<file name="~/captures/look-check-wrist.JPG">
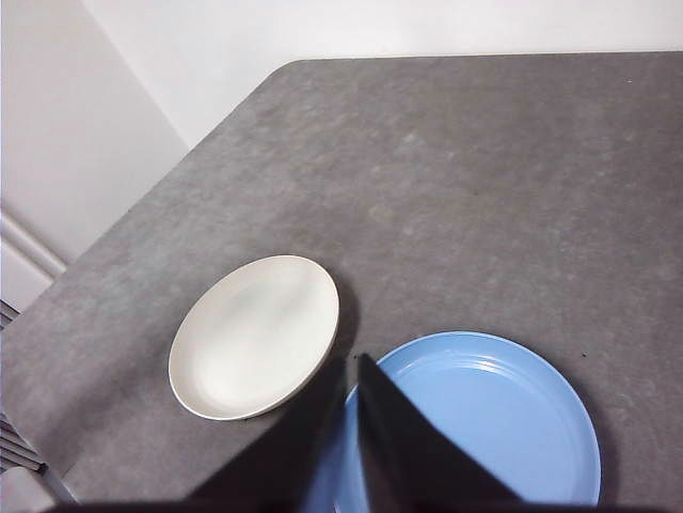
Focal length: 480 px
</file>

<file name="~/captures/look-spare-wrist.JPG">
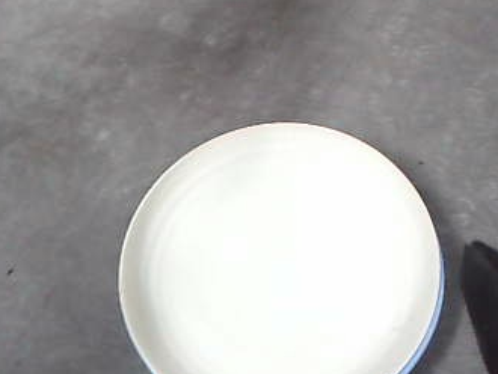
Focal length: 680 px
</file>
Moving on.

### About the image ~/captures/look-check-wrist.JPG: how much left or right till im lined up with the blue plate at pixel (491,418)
11.3 cm to the right.

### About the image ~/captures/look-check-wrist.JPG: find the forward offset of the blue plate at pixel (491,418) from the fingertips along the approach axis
21.0 cm.

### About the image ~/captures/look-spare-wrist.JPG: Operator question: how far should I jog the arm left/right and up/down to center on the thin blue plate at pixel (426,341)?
12.1 cm to the right / 19.4 cm down.

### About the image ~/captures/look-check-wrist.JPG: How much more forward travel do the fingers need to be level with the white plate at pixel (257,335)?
36.3 cm.

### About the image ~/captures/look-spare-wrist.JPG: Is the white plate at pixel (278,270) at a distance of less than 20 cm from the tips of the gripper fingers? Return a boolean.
False

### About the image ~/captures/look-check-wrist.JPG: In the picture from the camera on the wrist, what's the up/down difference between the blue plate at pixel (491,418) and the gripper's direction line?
19.1 cm down.

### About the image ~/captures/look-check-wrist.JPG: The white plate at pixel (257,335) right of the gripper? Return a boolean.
False

